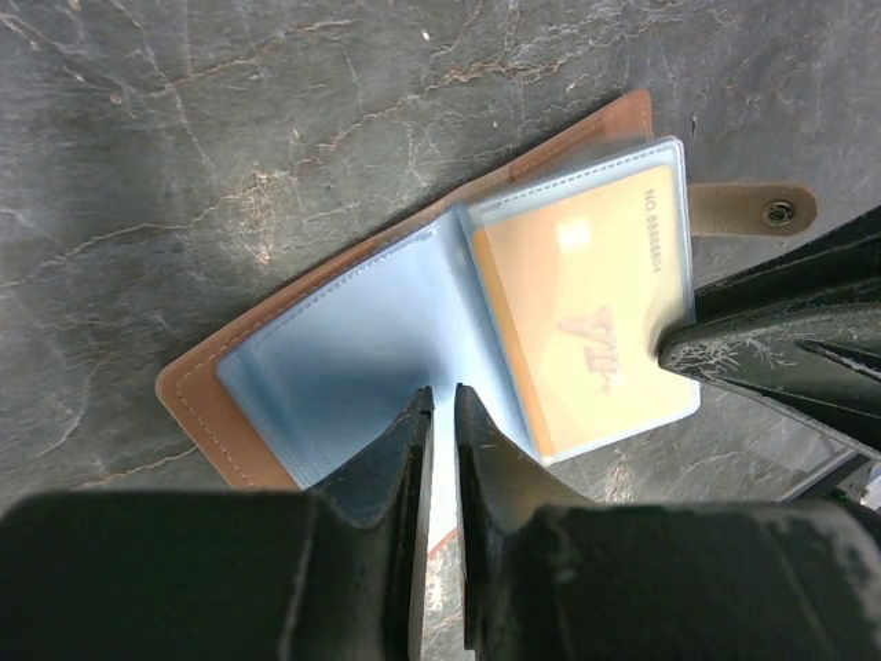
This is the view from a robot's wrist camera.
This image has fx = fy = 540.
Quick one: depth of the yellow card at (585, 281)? Along the camera's viewing axis, the yellow card at (585, 281) is 0.151 m out.
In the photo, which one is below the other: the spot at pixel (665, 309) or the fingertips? In the photo, the fingertips are below the spot at pixel (665, 309).
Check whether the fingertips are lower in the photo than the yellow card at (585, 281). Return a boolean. True.
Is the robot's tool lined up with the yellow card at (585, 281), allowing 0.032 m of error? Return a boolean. false
